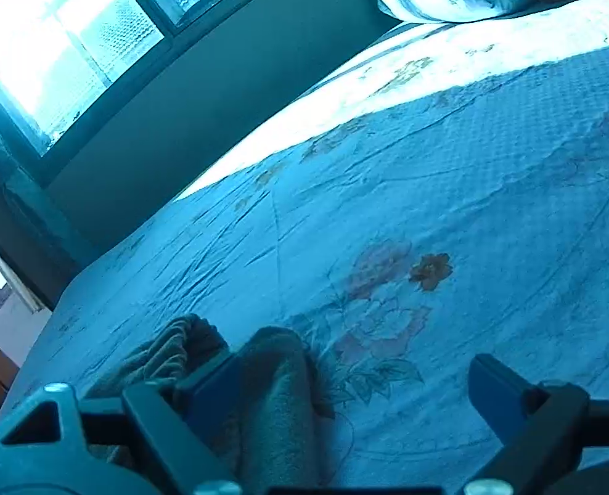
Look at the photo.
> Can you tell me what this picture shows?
A tilted, blue-tinted view shows a bed with a floral sheet, a crumpled fuzzy cloth between dark gripper fingers, and a bright window in the corner.
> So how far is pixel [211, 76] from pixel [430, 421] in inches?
roughly 69.1 inches
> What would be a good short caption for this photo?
Gripper over a cloth on a floral bedsheet
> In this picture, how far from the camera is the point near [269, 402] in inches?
roughly 9.2 inches
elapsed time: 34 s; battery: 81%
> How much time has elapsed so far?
So far, 34 seconds have elapsed.
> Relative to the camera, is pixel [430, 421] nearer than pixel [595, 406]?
no
